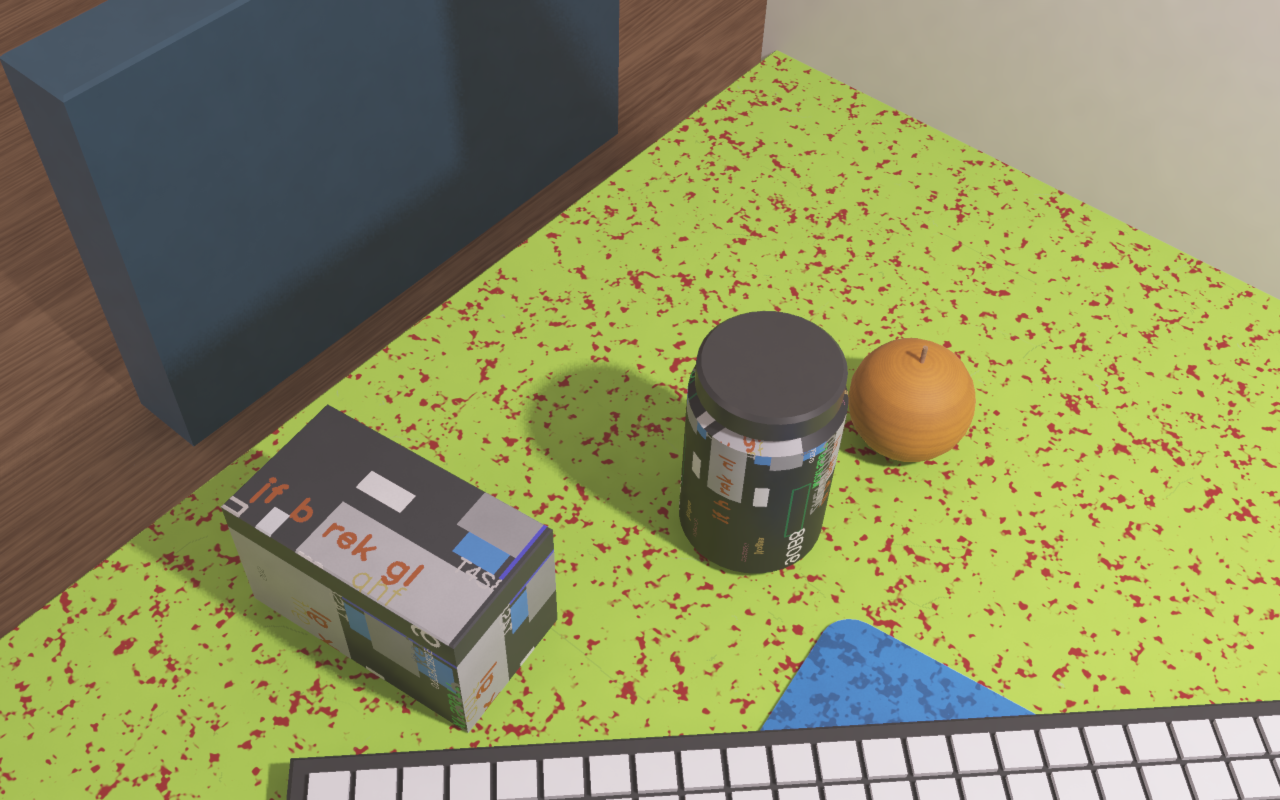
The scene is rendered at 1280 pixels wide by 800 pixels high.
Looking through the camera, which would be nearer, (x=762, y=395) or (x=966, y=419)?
(x=762, y=395)

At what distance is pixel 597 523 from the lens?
0.656m

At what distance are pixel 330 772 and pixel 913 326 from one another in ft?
1.273

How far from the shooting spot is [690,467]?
0.605 m

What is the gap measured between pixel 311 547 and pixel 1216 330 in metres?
0.502

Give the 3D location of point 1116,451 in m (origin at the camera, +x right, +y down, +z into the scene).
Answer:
(0.243, 0.026, 0.691)

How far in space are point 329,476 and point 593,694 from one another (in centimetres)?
15.0

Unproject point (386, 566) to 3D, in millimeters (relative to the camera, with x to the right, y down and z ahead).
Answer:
(-103, 68, 551)

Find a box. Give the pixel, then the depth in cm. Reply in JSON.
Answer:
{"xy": [396, 563], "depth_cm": 55.2}

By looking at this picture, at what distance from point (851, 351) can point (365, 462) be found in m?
0.281

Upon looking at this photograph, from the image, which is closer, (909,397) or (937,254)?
(909,397)

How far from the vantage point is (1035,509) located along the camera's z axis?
0.667 m

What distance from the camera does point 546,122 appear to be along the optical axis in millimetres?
1804

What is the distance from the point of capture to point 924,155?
2.748 feet

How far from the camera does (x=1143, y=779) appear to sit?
1.836 feet

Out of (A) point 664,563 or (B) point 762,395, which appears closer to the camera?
(B) point 762,395

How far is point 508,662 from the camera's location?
1.931 feet

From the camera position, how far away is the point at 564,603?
0.627 metres
